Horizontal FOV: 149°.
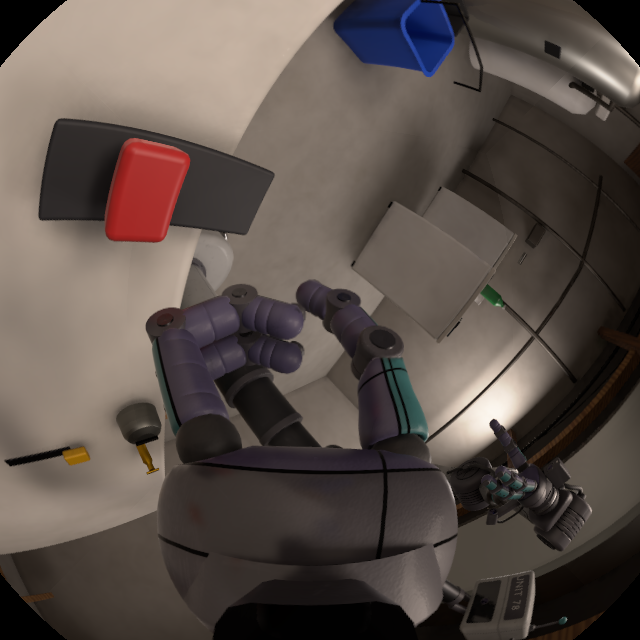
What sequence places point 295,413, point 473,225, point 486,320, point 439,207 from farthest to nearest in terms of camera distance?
point 486,320
point 439,207
point 473,225
point 295,413

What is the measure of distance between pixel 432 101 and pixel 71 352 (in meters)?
2.187

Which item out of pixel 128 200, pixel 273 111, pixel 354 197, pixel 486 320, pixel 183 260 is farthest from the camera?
pixel 486 320

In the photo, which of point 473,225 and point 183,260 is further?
point 473,225

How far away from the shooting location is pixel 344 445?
3017 mm

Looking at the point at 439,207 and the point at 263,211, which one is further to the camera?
the point at 439,207

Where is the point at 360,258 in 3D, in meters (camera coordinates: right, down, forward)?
(0.342, -0.519, 2.013)

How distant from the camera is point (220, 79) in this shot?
0.085 meters

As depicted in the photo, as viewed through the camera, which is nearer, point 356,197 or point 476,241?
point 356,197

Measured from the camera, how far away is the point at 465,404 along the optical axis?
2.746m

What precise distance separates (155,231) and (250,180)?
7.6cm

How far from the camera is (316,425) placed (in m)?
3.090

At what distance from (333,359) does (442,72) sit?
12.182 feet

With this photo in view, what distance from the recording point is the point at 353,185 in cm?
138.1

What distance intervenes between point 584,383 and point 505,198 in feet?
7.956

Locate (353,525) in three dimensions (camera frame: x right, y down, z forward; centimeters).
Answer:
(0.4, 2.6, 2.3)

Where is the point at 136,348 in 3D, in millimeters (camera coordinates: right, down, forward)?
(-164, 26, 177)

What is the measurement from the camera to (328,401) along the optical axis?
141.25 inches

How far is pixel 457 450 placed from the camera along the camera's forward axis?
2806 mm

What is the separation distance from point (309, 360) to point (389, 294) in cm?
147.7

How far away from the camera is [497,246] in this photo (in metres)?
1.936

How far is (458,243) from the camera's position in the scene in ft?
5.014

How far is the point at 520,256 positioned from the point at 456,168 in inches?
50.62
